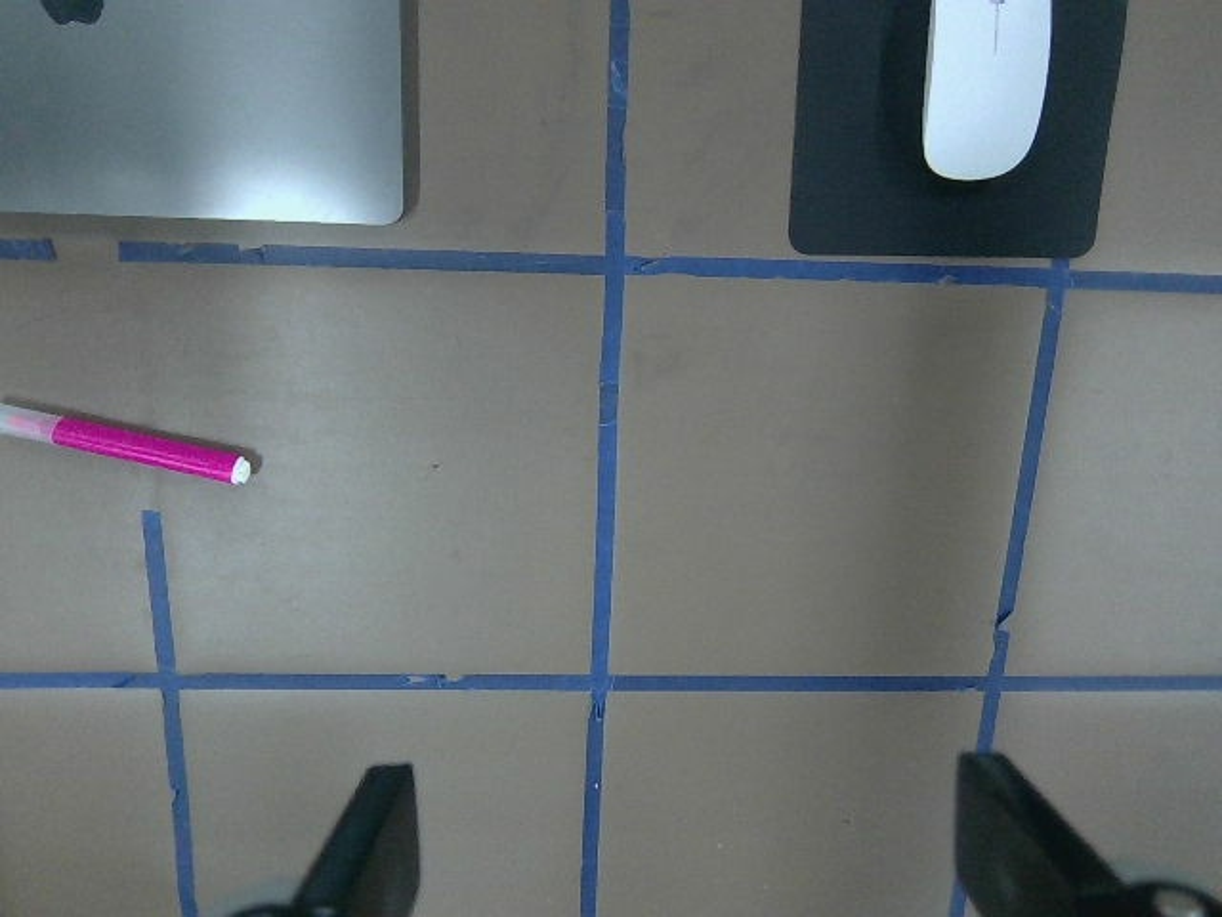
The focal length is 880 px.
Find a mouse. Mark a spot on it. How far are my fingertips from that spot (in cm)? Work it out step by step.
Where the fingertips would meet: at (682, 784), depth ~ 16.0 cm
Mouse: at (990, 46), depth ~ 42.2 cm
Forward = object depth - fingertip depth = 42.2 - 16.0 = 26.2 cm
Right of the fingertips ~ 16.5 cm
Down from the fingertips ~ -25.5 cm
Straight-line distance = sqrt(forward**2 + right**2 + down**2) = sqrt(26.2**2 + 16.5**2 + (-25.5)**2) = 40.1 cm
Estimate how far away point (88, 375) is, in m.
0.458
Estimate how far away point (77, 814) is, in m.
0.521
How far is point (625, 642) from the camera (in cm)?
51.3
